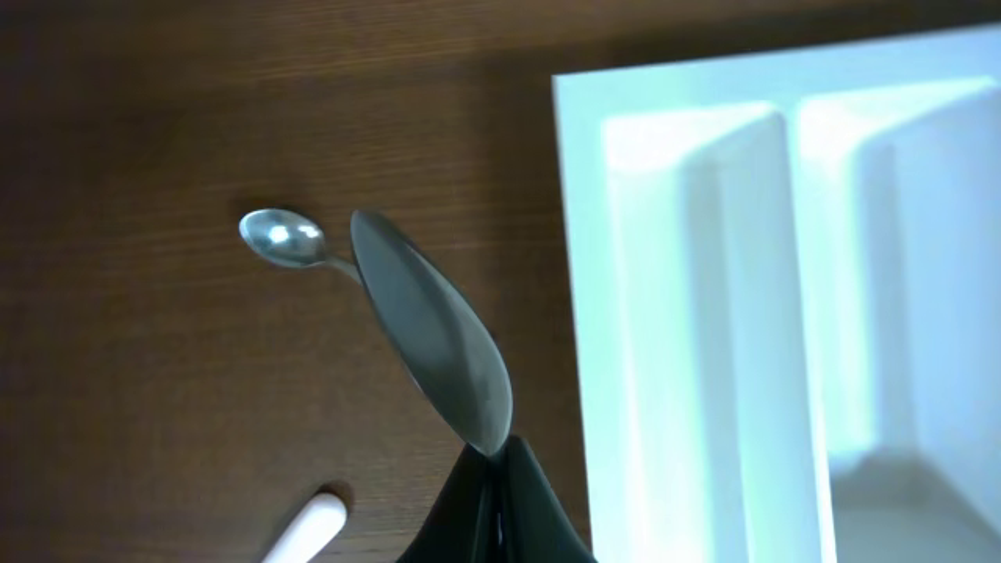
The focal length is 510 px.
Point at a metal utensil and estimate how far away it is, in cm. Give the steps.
Pixel: (287, 240)
Edges: (296, 267), (305, 218)
Size in pixels = sqrt((305 - 296)^2 + (267 - 218)^2) = 50 px
Real size: about 2.6 cm
Distance = focal length * real size / size in pixels = 510 * 2.6 / 50 = 26.5 cm
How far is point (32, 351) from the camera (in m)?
0.285
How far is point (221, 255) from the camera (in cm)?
27.6
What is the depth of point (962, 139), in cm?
20.6
